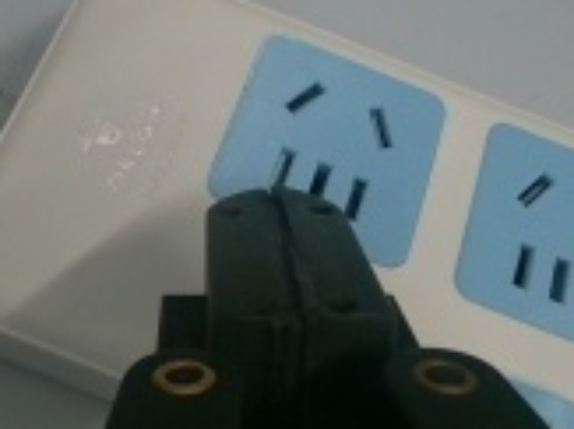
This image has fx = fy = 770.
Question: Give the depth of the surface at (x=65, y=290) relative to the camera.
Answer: 0.111 m

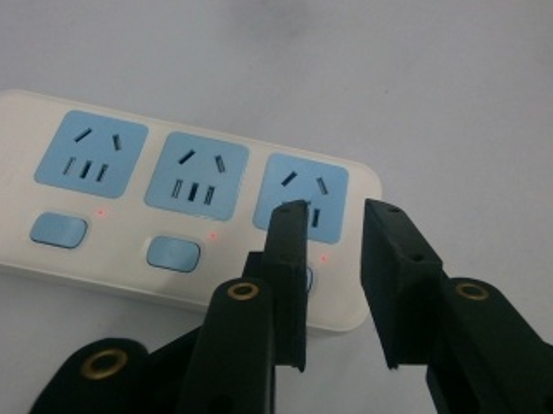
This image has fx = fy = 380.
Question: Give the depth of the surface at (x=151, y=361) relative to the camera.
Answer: 0.063 m

